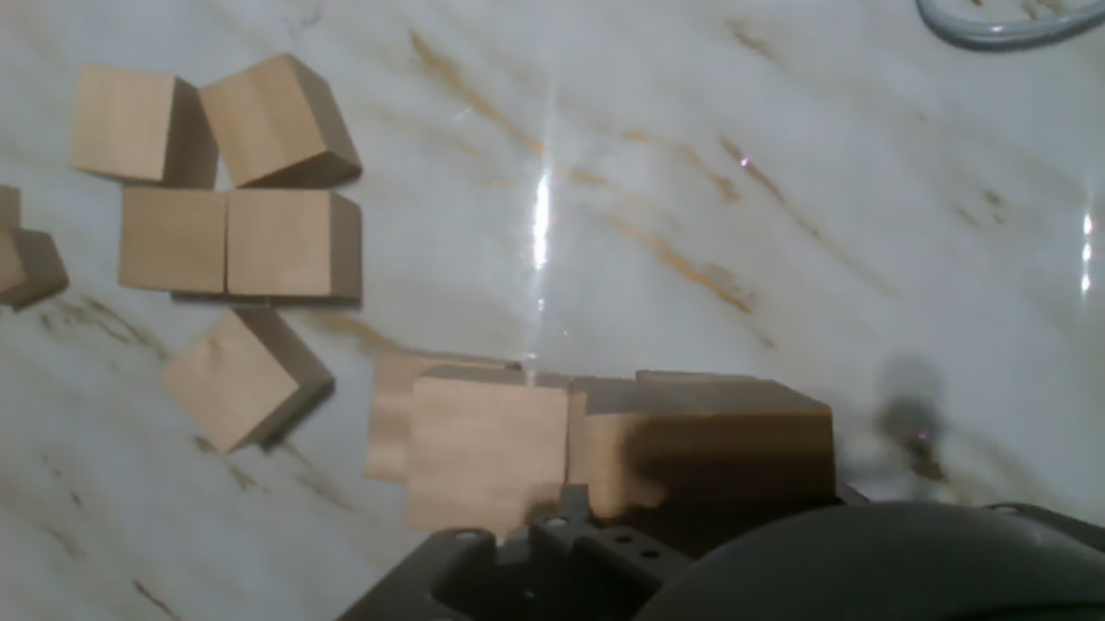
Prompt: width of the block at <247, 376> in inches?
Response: About 2.4 inches.

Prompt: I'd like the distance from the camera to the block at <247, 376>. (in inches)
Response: Somewhere near 14.4 inches.

